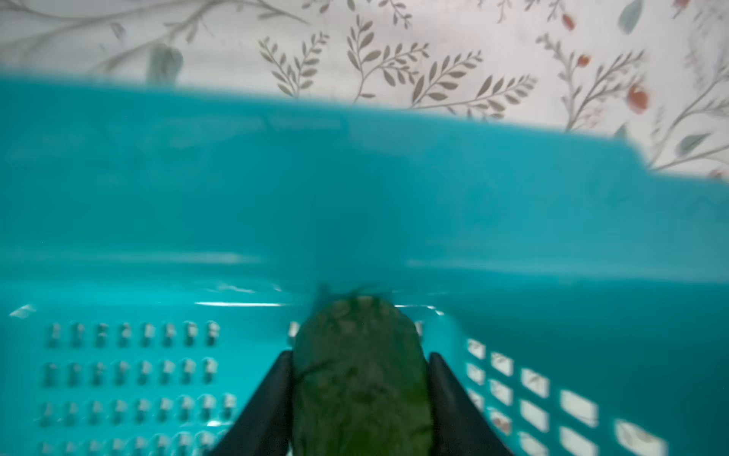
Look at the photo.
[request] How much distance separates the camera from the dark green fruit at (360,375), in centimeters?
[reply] 7 cm
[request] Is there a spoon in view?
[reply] No, there isn't.
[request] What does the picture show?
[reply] A gripper holds a rounded dark green object over a teal plastic basket with holes, which sits on a white cloth with a leaf and berry pattern.
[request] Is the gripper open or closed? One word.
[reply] Closed
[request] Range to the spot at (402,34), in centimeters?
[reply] 14 cm
